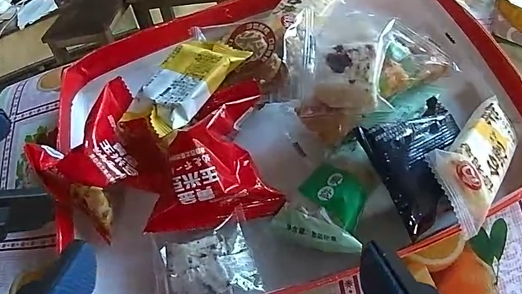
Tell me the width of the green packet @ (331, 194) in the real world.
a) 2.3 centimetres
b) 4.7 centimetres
a
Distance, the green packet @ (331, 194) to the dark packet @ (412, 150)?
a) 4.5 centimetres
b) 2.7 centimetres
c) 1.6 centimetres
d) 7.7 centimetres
a
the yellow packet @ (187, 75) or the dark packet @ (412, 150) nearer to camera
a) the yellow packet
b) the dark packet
b
